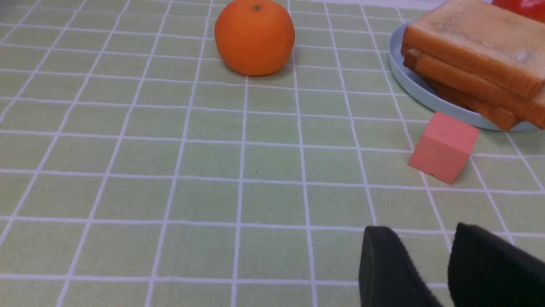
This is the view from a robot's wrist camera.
Operator: How much distance separates the camera from the point at [426, 116]?
Robot: 356 millimetres
Operator: Measured from the camera, is the point at [159, 63] farther than the point at [112, 266]?
Robot: yes
Operator: From this vantage point, how far off is the point at [231, 31]?
Robot: 341 millimetres
Operator: What's the distance to the point at [279, 209] from the camera position?
Robot: 267 millimetres
